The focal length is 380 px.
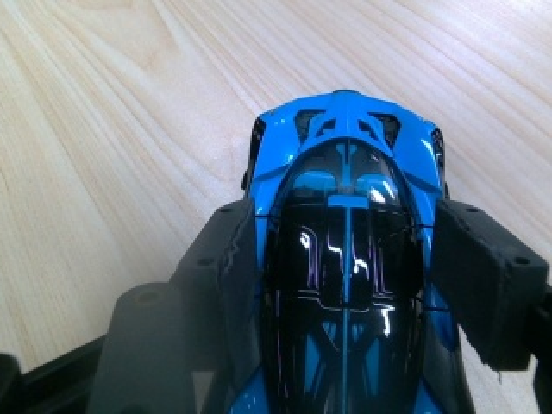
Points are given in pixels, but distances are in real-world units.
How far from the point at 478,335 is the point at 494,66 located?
14.9cm

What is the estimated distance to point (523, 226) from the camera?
0.426ft

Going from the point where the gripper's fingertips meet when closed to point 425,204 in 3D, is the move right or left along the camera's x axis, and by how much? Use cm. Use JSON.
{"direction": "right", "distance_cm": 2.1}

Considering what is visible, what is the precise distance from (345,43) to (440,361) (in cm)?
15.7

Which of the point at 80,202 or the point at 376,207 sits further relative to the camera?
the point at 80,202

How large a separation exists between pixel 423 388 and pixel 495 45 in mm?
171

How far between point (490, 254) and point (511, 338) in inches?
0.63

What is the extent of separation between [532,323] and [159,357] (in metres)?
0.06

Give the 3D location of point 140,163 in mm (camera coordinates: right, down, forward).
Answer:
(-55, -18, 161)

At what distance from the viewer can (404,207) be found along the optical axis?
0.09 meters

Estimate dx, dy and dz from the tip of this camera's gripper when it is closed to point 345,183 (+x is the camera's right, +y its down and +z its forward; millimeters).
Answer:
(2, -14, 4)

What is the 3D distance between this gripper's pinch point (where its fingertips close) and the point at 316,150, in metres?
0.03

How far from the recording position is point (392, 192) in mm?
97

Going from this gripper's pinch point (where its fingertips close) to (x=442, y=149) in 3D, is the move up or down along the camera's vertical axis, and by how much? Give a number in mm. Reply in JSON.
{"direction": "up", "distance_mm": 25}

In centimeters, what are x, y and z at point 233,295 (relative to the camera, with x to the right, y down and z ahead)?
(-0.8, 1.7, 7.4)

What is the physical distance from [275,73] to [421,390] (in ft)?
0.48

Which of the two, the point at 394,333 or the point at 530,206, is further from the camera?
the point at 530,206

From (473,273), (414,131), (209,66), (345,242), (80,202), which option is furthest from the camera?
(209,66)

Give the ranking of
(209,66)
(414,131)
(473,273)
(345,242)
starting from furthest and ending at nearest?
(209,66)
(414,131)
(345,242)
(473,273)

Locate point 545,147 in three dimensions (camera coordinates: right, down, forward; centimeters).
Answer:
(11.2, -2.5, 14.5)

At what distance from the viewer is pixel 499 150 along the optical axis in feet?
0.48

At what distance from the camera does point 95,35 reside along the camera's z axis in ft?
0.67

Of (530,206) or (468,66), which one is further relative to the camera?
(468,66)

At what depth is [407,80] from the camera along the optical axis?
0.554 feet

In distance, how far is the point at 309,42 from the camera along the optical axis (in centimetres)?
18.7

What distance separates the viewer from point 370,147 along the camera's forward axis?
0.406ft

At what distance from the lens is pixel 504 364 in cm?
6.6
